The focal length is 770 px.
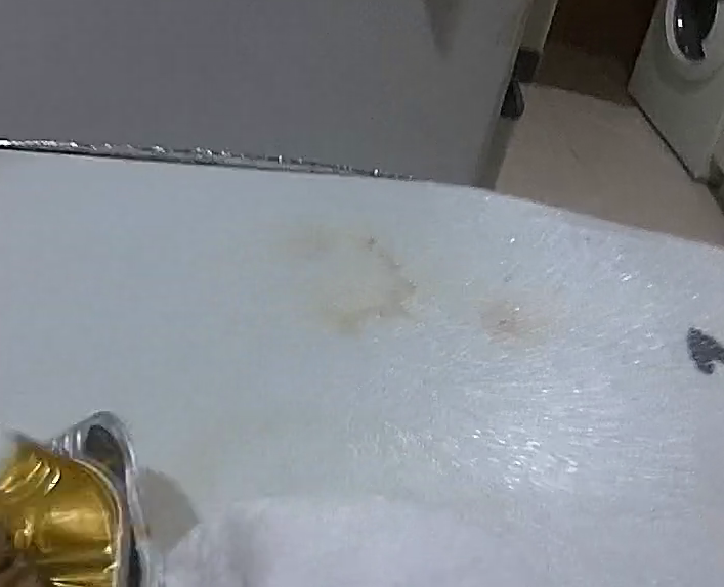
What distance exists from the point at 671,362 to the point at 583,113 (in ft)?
7.362

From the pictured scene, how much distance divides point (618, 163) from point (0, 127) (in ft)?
6.145

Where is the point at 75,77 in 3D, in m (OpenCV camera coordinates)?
(-0.239, -0.196, 0.610)

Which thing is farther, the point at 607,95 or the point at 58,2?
the point at 607,95

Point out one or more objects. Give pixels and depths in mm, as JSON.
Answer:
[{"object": "gold capsule", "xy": [66, 514], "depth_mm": 169}, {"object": "crumpled white tissue", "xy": [373, 576], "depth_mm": 133}, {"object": "washing machine", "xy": [716, 3], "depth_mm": 2036}, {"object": "white table", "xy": [496, 422], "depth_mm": 255}]

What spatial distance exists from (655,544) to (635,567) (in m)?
0.013

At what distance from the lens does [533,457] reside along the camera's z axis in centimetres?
24.7

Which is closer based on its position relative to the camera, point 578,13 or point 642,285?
point 642,285

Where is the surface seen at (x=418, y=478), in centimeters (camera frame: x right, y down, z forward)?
(1.8, 5.7, 23.1)

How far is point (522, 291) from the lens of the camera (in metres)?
0.312

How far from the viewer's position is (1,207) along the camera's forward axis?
29.7 centimetres

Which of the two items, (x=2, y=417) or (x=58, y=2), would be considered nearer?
(x=2, y=417)

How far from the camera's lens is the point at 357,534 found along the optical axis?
14.1 centimetres

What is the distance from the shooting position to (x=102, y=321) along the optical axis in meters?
0.257

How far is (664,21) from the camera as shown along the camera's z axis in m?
2.323

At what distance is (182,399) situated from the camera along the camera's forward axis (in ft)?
0.779

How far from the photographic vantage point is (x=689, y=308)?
332 mm

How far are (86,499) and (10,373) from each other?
0.081 m
